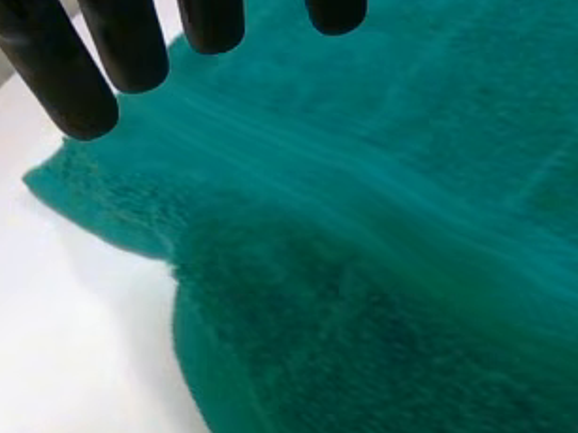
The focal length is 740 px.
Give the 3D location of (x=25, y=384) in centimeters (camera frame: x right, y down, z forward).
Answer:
(-11.1, 7.2, 31.5)

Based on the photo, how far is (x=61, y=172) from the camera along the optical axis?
42.3cm

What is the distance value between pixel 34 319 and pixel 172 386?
117mm

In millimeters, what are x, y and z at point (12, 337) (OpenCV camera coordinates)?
(-128, 57, 348)

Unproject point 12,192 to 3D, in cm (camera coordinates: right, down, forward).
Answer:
(-16.9, -1.4, 46.8)

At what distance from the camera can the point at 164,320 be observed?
0.287 m

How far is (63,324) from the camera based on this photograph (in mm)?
329

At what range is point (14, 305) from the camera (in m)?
0.368

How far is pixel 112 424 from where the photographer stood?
26.5 cm

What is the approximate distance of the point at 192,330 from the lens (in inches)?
10.45

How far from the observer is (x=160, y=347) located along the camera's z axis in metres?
0.278

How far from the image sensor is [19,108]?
0.579m

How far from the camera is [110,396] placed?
0.907ft
